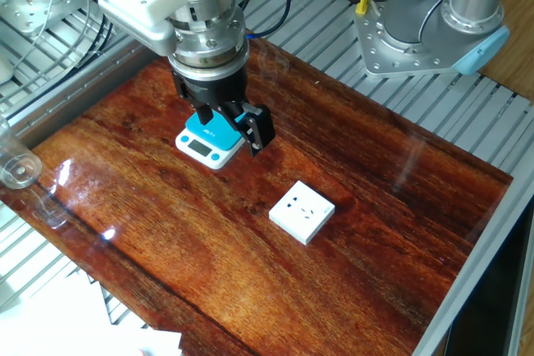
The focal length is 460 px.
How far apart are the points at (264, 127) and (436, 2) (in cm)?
52.6
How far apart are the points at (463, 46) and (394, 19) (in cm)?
17.4
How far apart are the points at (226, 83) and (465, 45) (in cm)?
53.4
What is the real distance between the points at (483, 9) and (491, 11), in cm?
1.9
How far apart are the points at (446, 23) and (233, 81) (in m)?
0.503
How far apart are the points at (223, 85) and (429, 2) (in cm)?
55.9
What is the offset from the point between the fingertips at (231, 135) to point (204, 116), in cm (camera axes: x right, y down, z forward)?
-3.8, -2.8, -0.3
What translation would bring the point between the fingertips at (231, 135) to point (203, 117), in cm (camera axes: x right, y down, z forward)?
-4.0, -2.6, -0.4
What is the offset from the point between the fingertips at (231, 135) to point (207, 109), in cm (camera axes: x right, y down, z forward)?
-3.3, -3.7, -0.6
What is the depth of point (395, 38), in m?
0.993
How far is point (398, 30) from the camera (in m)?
0.972
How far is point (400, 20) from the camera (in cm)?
94.6
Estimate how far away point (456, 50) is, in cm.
87.4
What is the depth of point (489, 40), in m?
0.839
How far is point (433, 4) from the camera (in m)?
0.891
